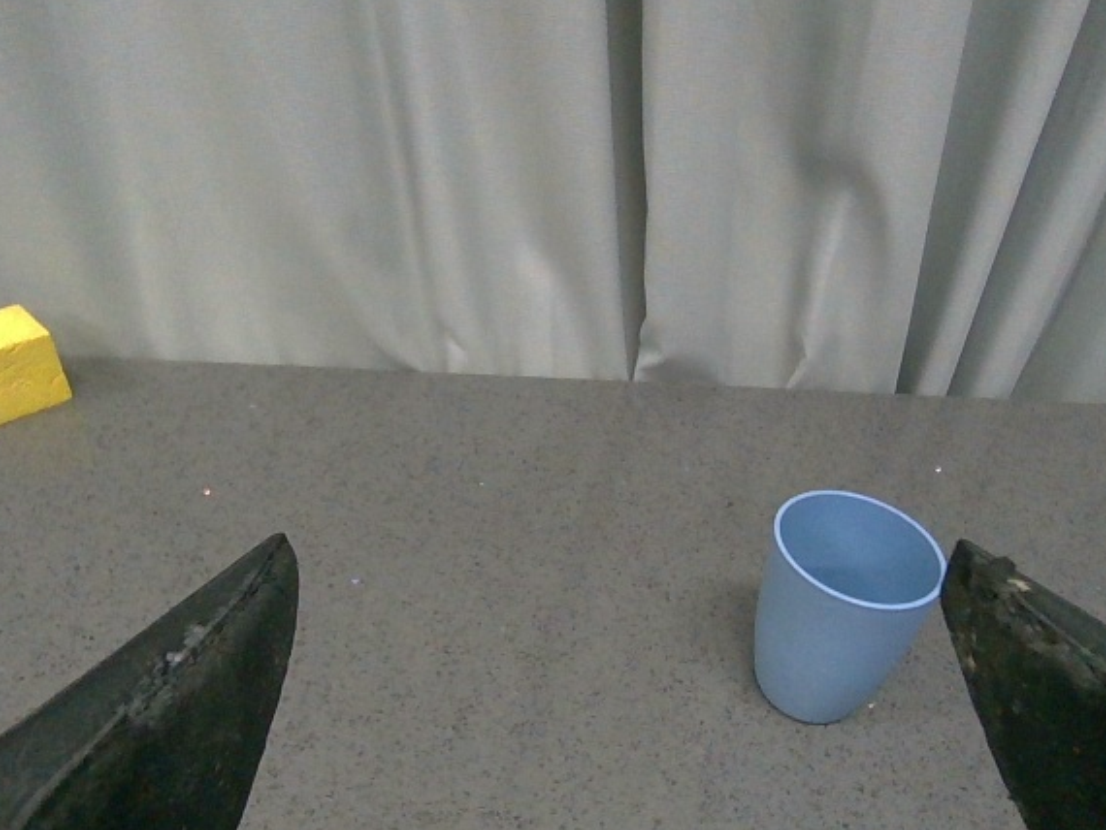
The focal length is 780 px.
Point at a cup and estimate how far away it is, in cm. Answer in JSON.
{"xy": [846, 609], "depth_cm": 33.2}
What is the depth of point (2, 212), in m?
0.580
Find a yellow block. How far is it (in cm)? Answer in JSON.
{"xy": [4, 361], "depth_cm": 55.3}
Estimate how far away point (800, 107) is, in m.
0.560
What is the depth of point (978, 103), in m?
0.569
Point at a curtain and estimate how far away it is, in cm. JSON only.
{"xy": [410, 161], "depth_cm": 56.7}
